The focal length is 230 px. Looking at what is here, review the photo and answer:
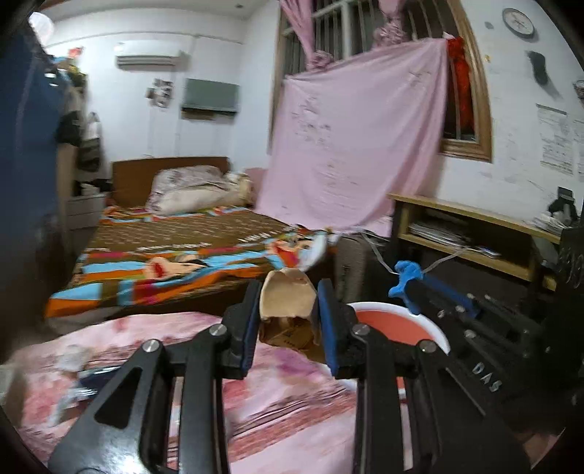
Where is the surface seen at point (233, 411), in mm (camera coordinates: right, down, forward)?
(-60, 195, 181)

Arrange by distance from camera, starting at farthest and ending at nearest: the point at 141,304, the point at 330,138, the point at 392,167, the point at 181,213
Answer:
the point at 181,213 > the point at 330,138 > the point at 392,167 > the point at 141,304

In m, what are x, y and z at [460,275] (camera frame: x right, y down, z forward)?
(0.782, 0.197, 0.781)

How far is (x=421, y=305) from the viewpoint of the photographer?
12.1 cm

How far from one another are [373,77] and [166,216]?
1862mm

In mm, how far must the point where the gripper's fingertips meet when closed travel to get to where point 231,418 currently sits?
180

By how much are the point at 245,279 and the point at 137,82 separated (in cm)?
263.2

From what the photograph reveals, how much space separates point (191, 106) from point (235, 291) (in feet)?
7.775

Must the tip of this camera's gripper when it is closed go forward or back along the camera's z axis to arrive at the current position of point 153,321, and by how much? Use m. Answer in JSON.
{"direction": "forward", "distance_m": 0.166}

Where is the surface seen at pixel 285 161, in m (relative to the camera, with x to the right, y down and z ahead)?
(-0.018, -0.574, 1.763)

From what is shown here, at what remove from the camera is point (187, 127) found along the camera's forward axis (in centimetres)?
224.7

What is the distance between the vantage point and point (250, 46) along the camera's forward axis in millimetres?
2107

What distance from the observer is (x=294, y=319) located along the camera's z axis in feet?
0.299

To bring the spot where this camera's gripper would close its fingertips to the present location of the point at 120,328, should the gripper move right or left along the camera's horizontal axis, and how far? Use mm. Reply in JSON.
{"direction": "left", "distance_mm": 266}

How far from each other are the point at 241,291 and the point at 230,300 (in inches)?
2.10

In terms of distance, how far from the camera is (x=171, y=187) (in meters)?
1.902

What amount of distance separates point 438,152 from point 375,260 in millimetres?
624

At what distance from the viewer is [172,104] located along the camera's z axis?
6.722ft

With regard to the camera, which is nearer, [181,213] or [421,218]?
[421,218]

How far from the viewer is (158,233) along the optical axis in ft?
4.142

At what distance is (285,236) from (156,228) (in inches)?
35.15

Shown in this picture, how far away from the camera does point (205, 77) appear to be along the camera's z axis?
7.102 ft

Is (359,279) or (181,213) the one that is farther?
(181,213)

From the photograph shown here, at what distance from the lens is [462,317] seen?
9.4 cm

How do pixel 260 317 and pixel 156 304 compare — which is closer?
pixel 260 317

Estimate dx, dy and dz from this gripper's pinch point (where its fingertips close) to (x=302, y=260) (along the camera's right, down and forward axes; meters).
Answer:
(0.059, 0.078, 0.761)

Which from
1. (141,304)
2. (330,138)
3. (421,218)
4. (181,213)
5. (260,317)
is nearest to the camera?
(260,317)
